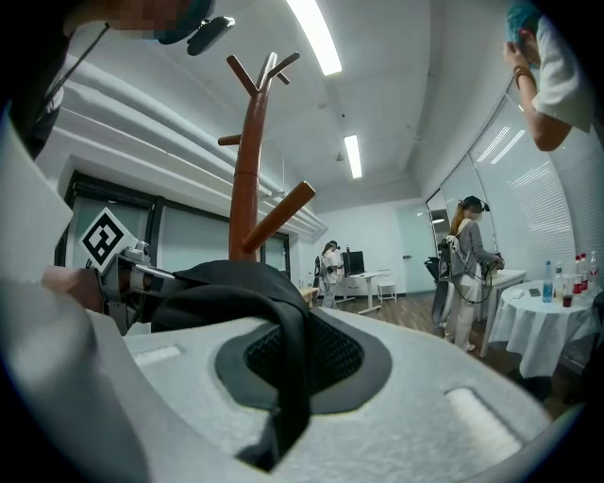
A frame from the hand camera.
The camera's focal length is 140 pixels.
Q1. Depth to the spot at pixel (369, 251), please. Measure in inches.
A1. about 147.6 inches

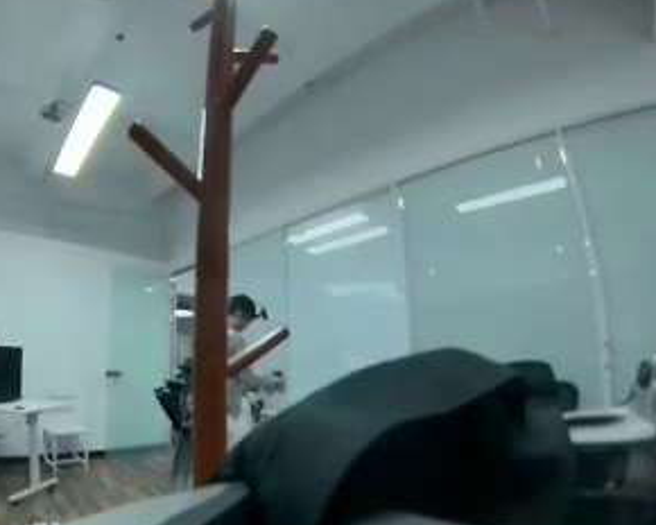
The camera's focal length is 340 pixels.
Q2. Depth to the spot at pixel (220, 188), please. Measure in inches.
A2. about 13.0 inches

